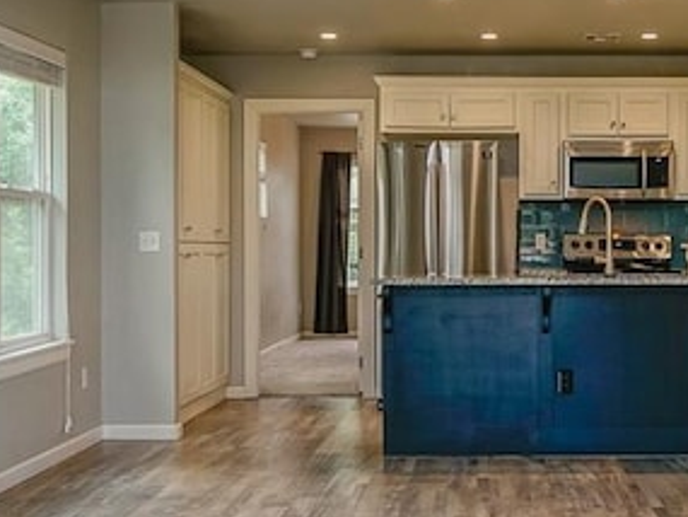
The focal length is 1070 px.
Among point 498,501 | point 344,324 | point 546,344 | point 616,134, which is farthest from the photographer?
point 344,324

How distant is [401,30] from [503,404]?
261 cm

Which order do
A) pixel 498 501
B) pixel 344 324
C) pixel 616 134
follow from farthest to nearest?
1. pixel 344 324
2. pixel 616 134
3. pixel 498 501

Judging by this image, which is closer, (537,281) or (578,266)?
(537,281)

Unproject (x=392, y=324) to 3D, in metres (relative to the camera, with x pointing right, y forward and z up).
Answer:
(0.25, 5.50, -0.34)

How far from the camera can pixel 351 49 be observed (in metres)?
7.54

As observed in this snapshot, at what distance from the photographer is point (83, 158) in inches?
238

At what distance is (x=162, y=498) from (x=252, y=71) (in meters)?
3.83

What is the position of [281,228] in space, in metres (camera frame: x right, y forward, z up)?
(-0.65, 11.67, 0.33)

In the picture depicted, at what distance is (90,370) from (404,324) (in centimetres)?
184

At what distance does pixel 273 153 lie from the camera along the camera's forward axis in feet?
37.6

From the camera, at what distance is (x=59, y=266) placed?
577cm

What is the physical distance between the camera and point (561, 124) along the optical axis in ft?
23.5

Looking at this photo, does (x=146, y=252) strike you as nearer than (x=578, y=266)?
Yes

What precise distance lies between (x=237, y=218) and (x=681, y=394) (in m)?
3.68

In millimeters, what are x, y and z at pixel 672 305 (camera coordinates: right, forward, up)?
(1679, 5329, -244)

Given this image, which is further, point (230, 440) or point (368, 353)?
point (368, 353)

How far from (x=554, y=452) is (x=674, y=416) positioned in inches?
25.5

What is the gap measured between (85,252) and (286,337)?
597 centimetres

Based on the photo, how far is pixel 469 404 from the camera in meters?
5.46

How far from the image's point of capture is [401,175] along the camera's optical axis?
740cm

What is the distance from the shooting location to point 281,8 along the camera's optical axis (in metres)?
6.21

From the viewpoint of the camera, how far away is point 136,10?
20.6 ft
